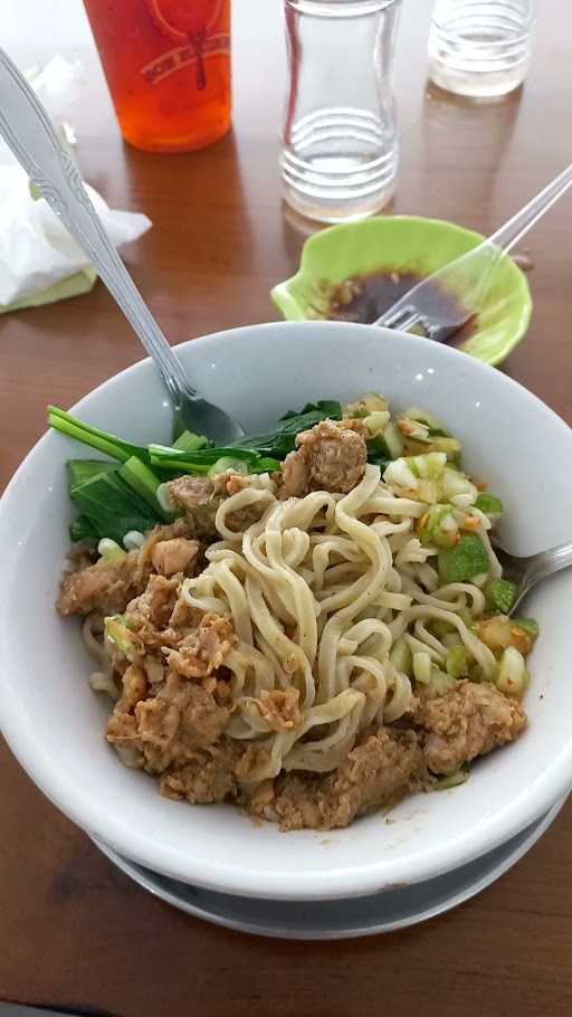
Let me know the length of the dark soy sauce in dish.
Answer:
5.6 cm.
